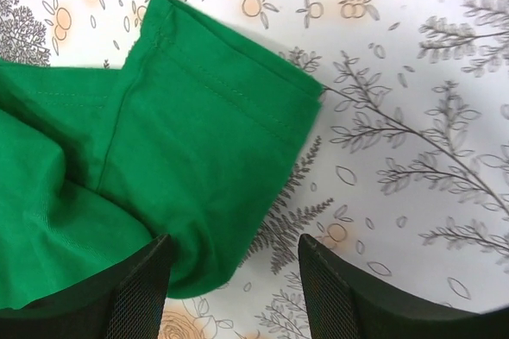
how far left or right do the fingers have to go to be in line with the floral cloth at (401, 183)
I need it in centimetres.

Right 6.9cm

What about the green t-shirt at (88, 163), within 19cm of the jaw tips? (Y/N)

Y

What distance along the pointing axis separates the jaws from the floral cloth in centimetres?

1.3cm

